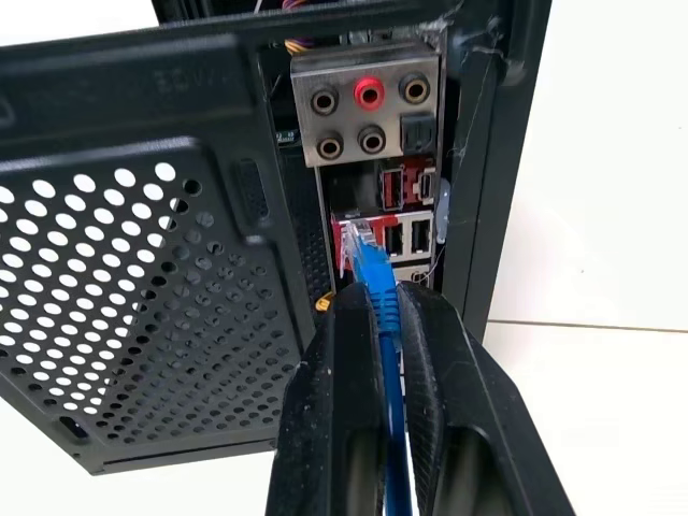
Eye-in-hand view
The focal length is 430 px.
**Question:** How far is the point at column 343, row 367 from where the picture was taken?
**Answer:** Roughly 66 millimeters.

**Question:** How far is the point at column 419, row 115 from where the picture was taken?
**Answer:** Roughly 110 millimeters.

**Question:** How far is the point at column 360, row 69 from where the picture was taken?
**Answer:** Roughly 101 millimeters.

**Question:** How far is the point at column 257, row 341 from where the picture was taken?
**Answer:** Roughly 145 millimeters.

